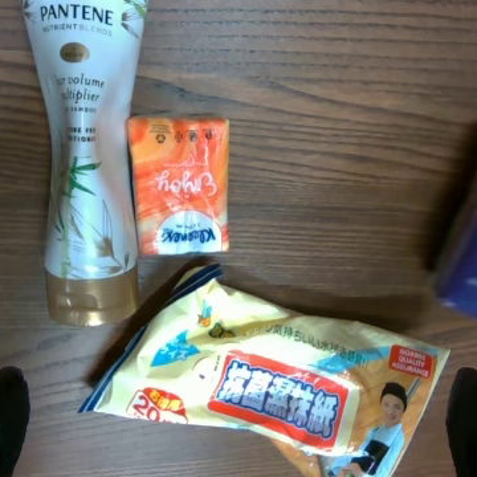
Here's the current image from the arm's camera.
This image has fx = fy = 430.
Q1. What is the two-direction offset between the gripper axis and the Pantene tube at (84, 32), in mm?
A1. You'd move 60 mm left and 71 mm up.

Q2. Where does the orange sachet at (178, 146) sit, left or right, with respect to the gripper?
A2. Left, no doubt.

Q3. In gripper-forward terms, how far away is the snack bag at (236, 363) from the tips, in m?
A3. Around 0.14 m forward.

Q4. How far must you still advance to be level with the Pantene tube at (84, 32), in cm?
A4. That'd be 13 cm.

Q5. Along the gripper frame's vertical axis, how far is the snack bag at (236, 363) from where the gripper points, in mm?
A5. Shift 115 mm down.

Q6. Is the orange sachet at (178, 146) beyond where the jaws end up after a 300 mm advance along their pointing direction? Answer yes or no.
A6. no

